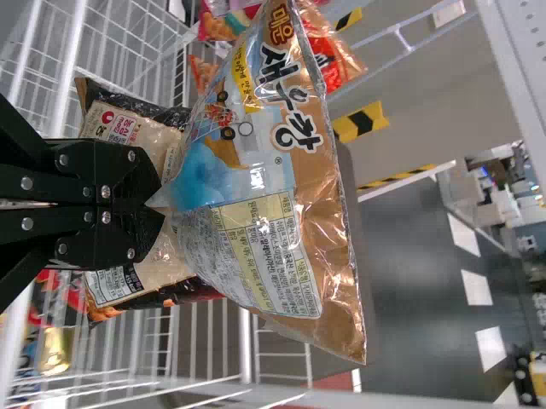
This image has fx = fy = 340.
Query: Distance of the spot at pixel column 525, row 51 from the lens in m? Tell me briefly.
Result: Its depth is about 0.30m.
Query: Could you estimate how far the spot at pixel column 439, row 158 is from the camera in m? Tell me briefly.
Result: Estimated at 1.96m.
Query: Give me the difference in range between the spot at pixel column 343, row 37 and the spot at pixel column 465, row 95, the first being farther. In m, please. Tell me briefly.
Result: Roughly 0.42m.
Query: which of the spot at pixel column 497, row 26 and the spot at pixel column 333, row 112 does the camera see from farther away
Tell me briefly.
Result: Farther: the spot at pixel column 333, row 112
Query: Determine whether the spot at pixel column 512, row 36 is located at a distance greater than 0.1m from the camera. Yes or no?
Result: yes
